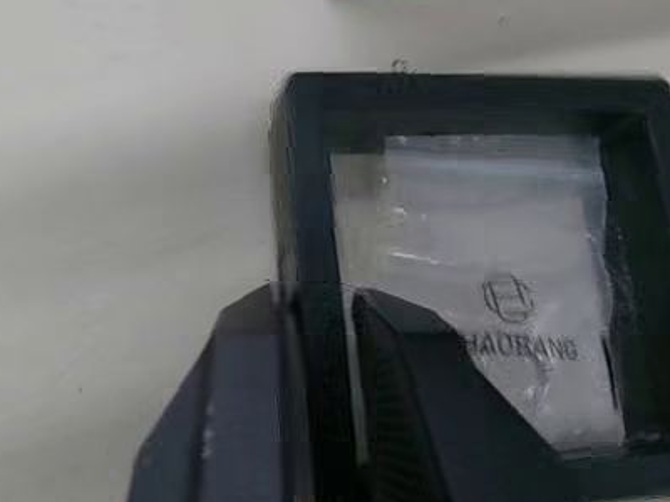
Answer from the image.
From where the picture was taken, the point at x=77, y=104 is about 10.6 cm away.
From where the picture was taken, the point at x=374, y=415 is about 8.7 cm away.
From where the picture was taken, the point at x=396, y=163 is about 11.1 cm away.
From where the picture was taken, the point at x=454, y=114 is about 10.5 cm away.
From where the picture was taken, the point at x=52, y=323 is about 9.8 cm away.
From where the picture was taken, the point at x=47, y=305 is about 9.8 cm away.
